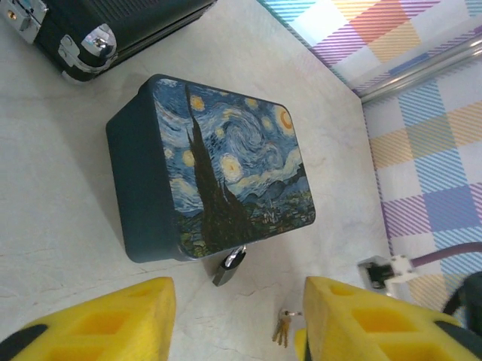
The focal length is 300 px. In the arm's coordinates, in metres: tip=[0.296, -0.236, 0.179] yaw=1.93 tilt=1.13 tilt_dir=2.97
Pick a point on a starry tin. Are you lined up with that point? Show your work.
Starry tin: at (219, 150)
Where the gripper would land if lowered straight down: (59, 307)
Offset right in the picture ≈ 0.060 m
Offset up in the picture ≈ 0.109 m
Picture right, in the arm's axes = (cos(yaw), sin(yaw)) = (cos(1.93), sin(1.93)) = (-0.352, 0.936)
Picture up, in the arm's axes = (-sin(yaw), cos(yaw)) = (-0.936, -0.352)
Move = offset right * picture right + offset up * picture up = 0.060 * (-0.352, 0.936) + 0.109 * (-0.936, -0.352) = (-0.123, 0.018) m
New position = tip + move = (0.296, -0.236) + (-0.123, 0.018) = (0.173, -0.218) m
Distance to move = sqrt((-0.123)^2 + 0.018^2) = 0.124 m
Lined up (within 0.02 m)? 0.124 >= 0.02, so no
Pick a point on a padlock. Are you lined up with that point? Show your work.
Padlock: at (227, 266)
Where the gripper would land if lowered straight down: (59, 307)
Offset right in the picture ≈ 0.119 m
Offset up in the picture ≈ 0.036 m
Picture right, in the arm's axes = (cos(yaw), sin(yaw)) = (cos(1.93), sin(1.93)) = (-0.352, 0.936)
Picture up, in the arm's axes = (-sin(yaw), cos(yaw)) = (-0.936, -0.352)
Move = offset right * picture right + offset up * picture up = 0.119 * (-0.352, 0.936) + 0.036 * (-0.936, -0.352) = (-0.076, 0.099) m
New position = tip + move = (0.296, -0.236) + (-0.076, 0.099) = (0.220, -0.137) m
Distance to move = sqrt((-0.076)^2 + 0.099^2) = 0.125 m
Lined up (within 0.02 m)? 0.125 >= 0.02, so no
